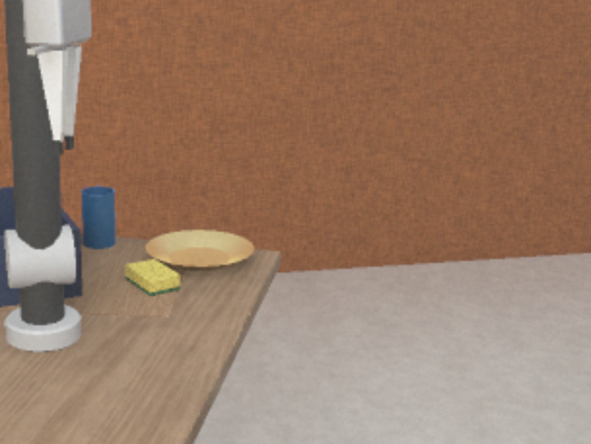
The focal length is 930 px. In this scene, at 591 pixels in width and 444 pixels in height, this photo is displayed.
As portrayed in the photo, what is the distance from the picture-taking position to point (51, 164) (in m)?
1.279

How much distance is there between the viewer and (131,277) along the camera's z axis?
161.5cm

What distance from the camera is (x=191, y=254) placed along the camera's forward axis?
1766 mm

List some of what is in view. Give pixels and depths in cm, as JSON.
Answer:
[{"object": "mug", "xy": [98, 217], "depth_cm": 176.2}, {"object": "sponge", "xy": [152, 277], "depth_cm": 157.4}, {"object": "plate", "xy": [199, 250], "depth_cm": 178.9}]

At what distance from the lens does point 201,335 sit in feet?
4.701

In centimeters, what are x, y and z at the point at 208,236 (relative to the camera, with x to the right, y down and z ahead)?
(-17.0, 2.9, 182.9)

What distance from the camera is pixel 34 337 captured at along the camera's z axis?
52.56 inches

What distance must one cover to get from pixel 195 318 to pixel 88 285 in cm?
23.2

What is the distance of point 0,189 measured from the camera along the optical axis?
5.663ft

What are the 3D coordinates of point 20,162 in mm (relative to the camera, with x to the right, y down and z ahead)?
(-381, -83, 1266)

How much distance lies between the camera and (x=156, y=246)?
1.761 meters

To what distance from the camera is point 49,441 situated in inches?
44.02
